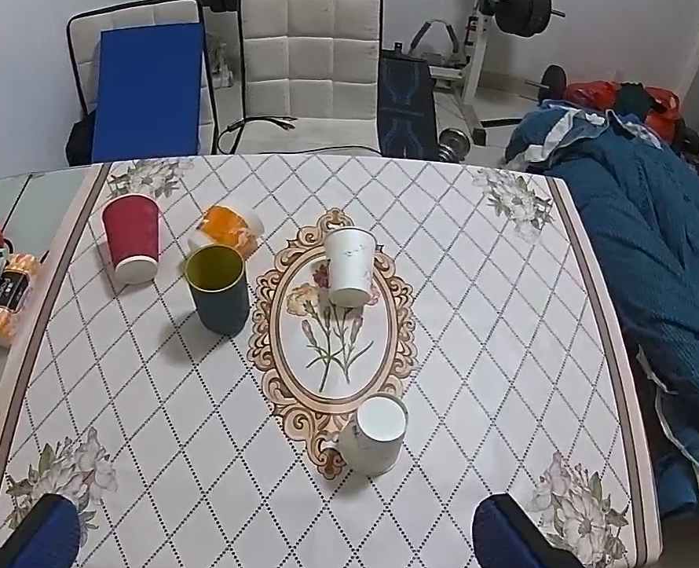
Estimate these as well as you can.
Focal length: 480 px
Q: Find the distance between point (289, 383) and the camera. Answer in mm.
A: ~560 mm
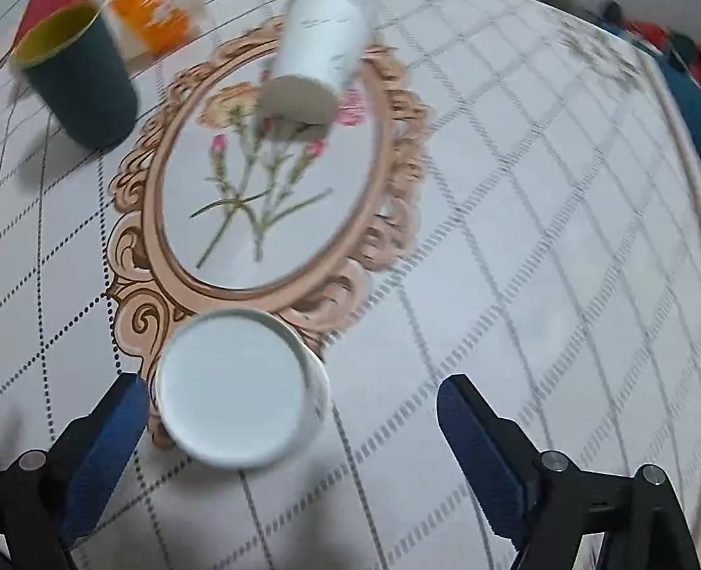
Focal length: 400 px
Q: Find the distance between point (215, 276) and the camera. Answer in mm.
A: ~199 mm
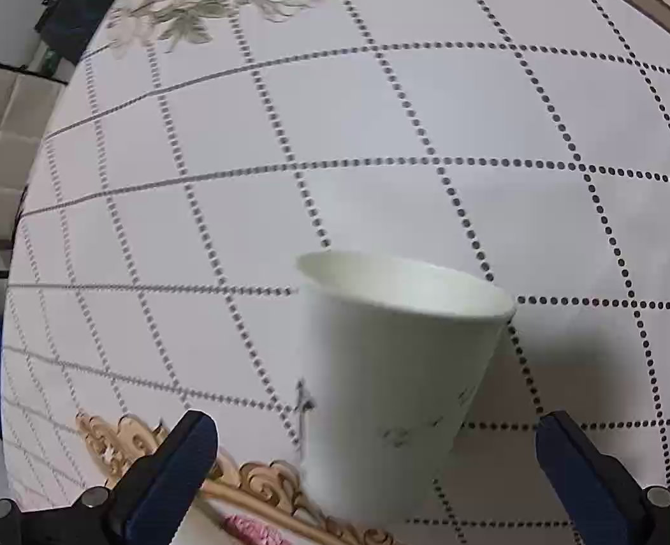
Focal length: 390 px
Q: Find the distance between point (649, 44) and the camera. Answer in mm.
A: ~117 mm
